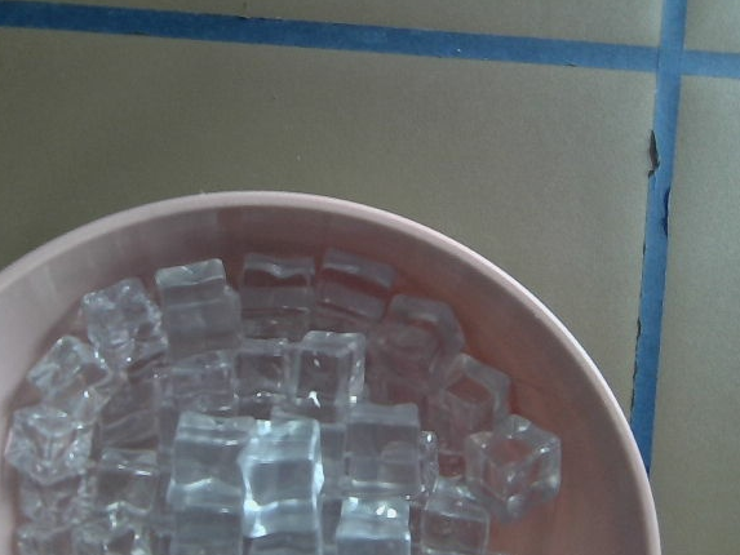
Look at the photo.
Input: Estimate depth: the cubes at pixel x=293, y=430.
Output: It's about 18.4 centimeters away.
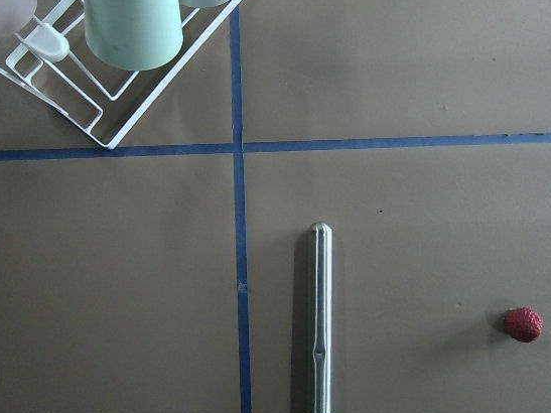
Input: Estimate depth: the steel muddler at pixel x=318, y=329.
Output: It's about 42.4 centimeters away.
